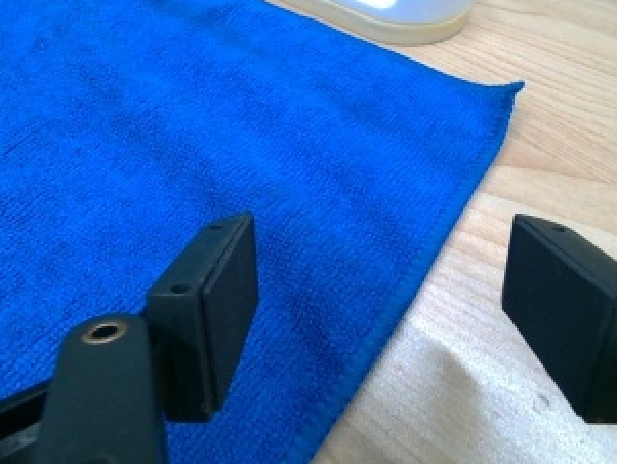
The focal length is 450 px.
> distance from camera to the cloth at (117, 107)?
Roughly 7.2 inches
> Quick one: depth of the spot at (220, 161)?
Roughly 6.4 inches
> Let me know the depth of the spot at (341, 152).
Roughly 6.4 inches
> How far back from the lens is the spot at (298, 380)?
Roughly 4.7 inches
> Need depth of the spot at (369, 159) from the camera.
Roughly 6.3 inches
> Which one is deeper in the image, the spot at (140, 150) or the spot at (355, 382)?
The spot at (140, 150)
